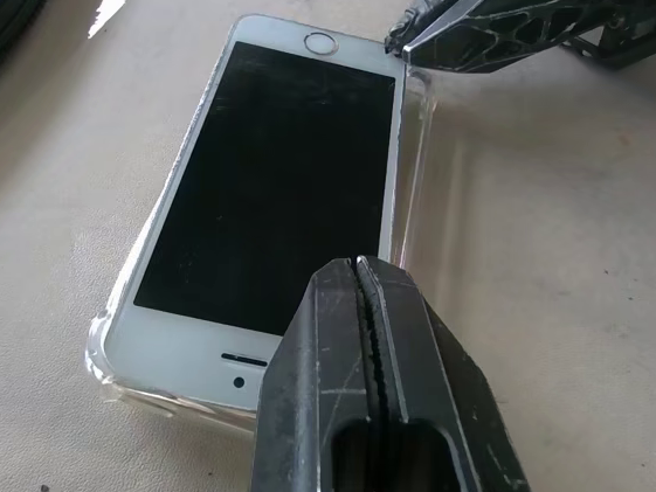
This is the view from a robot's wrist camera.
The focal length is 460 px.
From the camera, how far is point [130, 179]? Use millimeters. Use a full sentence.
From where the picture was taken, point [130, 179] is about 132 millimeters away.

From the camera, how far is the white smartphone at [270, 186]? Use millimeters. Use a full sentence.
From where the picture was taken, the white smartphone at [270, 186] is about 118 millimeters away.

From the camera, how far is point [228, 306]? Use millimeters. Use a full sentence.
From where the picture was taken, point [228, 306] is about 100 millimeters away.

